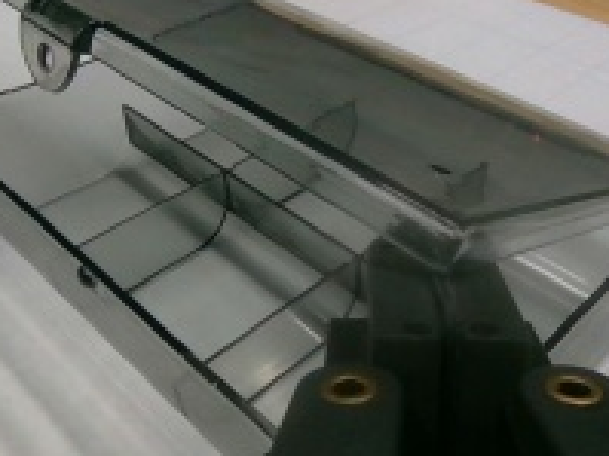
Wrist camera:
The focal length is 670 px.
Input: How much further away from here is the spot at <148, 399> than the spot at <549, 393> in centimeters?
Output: about 11.6cm
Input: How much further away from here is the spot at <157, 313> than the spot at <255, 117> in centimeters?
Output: about 10.0cm
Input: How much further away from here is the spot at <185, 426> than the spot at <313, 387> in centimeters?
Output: about 10.4cm
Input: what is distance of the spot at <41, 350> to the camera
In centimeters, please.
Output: about 19.6cm
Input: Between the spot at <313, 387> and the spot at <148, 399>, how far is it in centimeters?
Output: about 12.3cm
